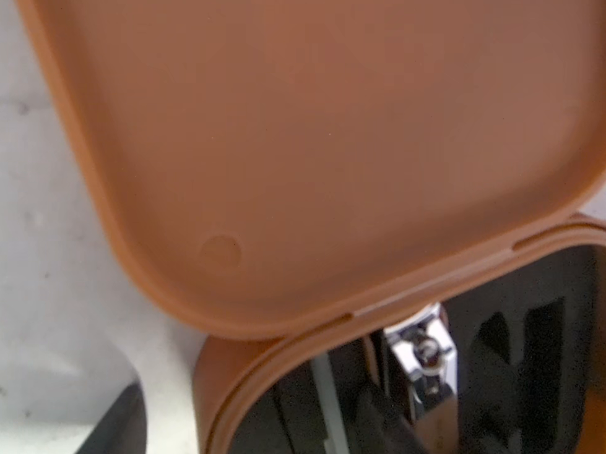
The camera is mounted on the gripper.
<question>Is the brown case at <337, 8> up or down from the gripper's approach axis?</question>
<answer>Up</answer>
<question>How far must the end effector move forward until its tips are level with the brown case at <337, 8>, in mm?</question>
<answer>9 millimeters</answer>
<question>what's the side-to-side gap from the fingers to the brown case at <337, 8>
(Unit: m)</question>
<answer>Right 0.013 meters</answer>
